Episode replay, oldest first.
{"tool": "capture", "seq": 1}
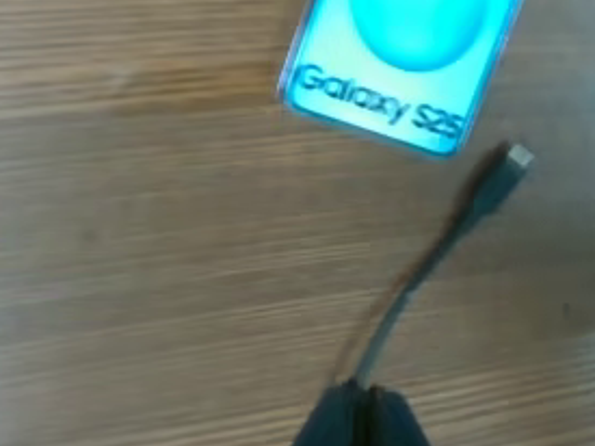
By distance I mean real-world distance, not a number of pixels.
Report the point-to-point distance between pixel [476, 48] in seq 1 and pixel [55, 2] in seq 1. Straight line: 0.14 m.
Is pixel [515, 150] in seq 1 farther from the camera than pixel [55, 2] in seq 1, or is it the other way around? Looks like pixel [515, 150] in seq 1.
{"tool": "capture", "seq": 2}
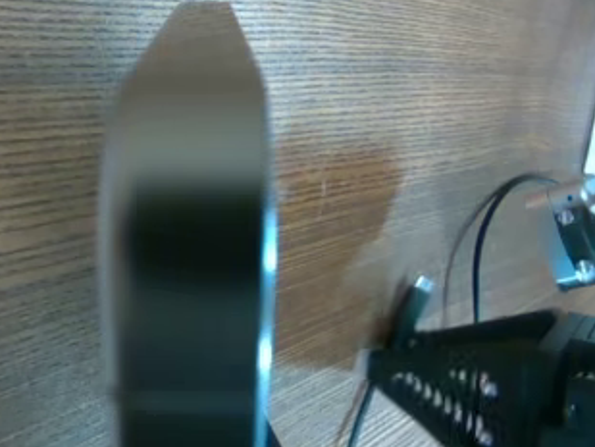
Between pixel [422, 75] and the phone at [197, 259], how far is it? About 0.26 m.
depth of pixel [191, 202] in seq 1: Estimated at 0.25 m.
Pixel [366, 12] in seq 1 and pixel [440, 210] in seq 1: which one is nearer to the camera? Looks like pixel [366, 12] in seq 1.
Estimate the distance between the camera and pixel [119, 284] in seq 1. Estimated at 0.25 m.
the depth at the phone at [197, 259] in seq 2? It's 0.05 m away.
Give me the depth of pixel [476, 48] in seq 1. Depth: 0.24 m.
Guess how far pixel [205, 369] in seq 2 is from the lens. 0.05 m.
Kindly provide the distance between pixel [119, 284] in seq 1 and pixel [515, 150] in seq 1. The distance is about 0.15 m.
